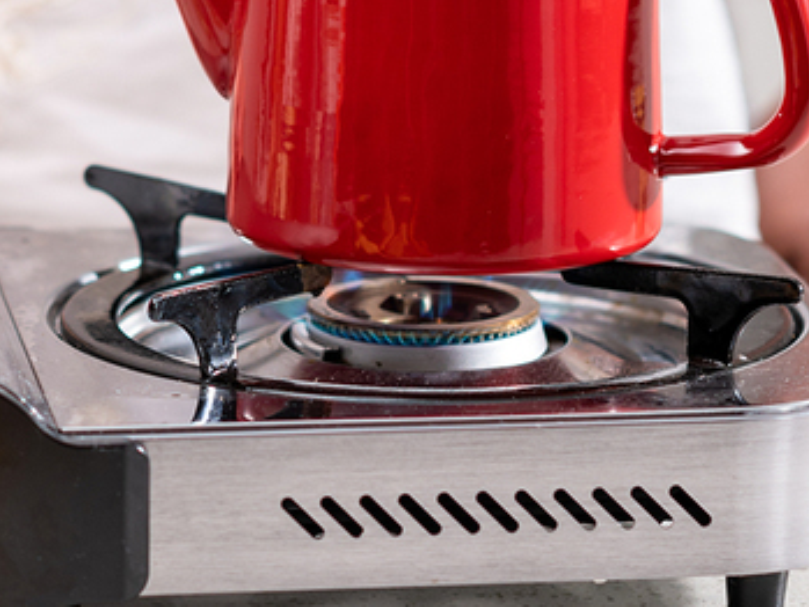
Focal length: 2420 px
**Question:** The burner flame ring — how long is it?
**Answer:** 7.0 centimeters

